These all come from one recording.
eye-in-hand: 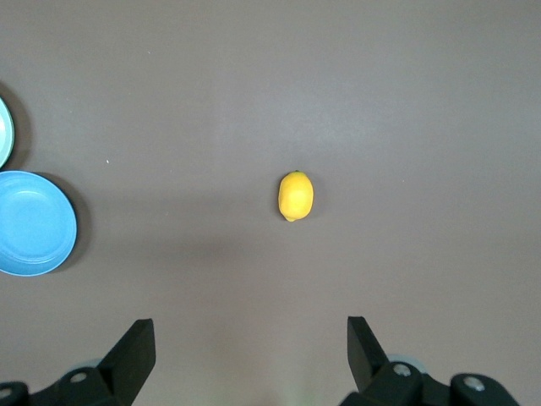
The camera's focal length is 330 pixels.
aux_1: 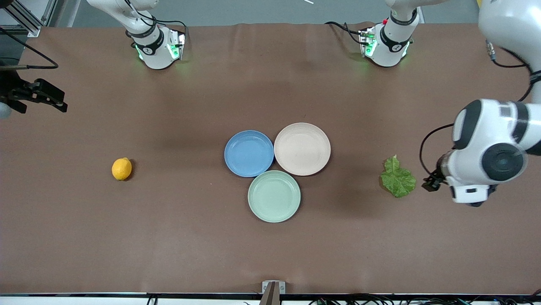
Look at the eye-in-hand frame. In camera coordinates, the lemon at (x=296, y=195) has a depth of 560 mm.
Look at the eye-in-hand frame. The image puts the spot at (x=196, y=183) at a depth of 615 mm.
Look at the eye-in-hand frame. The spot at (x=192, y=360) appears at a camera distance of 674 mm.
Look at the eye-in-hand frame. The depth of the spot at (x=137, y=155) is 603 mm.
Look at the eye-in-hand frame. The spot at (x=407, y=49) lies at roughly 583 mm from the camera.
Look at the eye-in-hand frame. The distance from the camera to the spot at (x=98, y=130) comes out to 595 mm.
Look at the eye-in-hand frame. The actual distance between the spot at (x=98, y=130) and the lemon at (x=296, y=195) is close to 380 mm.
